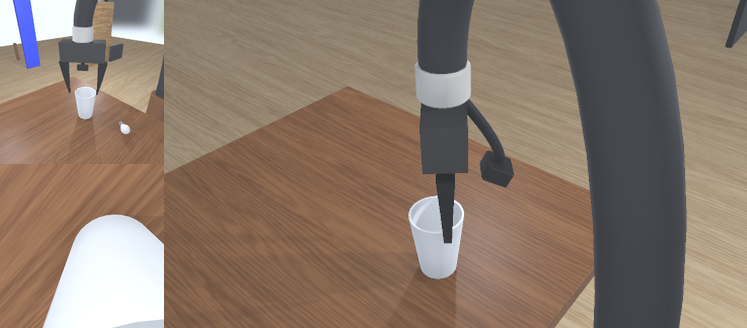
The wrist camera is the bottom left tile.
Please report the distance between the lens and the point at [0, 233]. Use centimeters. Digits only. 16.1
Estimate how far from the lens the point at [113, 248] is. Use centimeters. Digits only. 10.1
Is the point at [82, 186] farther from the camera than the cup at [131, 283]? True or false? True.
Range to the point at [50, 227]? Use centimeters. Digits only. 15.9
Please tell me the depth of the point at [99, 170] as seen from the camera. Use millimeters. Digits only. 144
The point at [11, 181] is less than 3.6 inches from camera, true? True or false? False.
